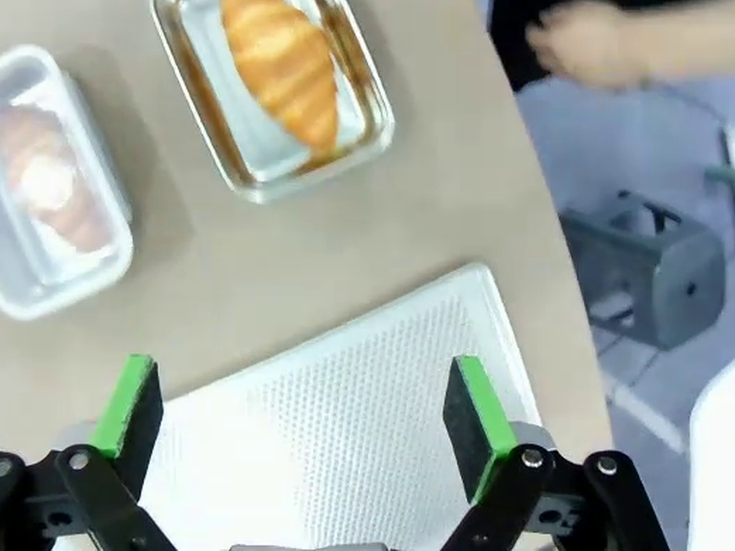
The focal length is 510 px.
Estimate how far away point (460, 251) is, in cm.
42.4
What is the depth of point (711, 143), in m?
1.321
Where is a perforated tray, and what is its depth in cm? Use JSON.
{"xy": [316, 448], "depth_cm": 44.7}
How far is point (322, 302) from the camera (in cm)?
42.5
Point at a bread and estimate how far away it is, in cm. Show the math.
Location: (281, 54)
Edges: (240, 76), (330, 52)
Apparent size = √((330 − 240)² + (76 − 52)²) = 93 px
True size ≈ 6.7 cm
Distance from the camera = focal length × true size / apparent size = 510 × 6.7 / 93 = 36.7 cm
